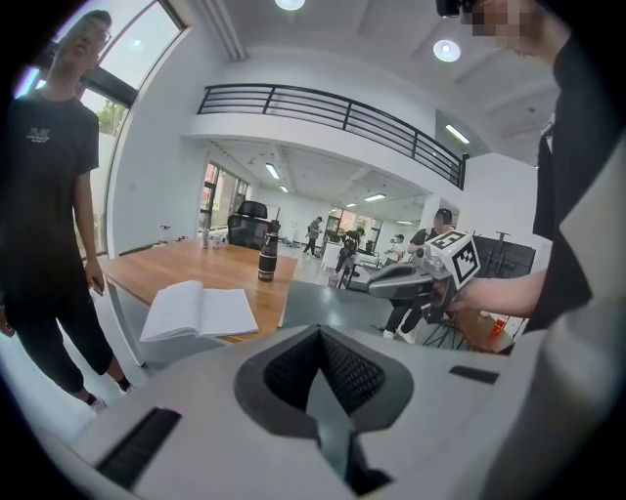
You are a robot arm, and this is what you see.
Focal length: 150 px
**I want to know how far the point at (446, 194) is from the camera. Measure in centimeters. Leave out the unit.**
246.4

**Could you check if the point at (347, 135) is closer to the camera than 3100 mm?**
yes

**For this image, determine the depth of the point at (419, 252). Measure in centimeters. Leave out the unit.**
24.6

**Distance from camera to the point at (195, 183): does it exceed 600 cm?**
no

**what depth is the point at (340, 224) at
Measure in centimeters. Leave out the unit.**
503.0

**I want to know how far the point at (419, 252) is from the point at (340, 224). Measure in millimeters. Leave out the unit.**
4928

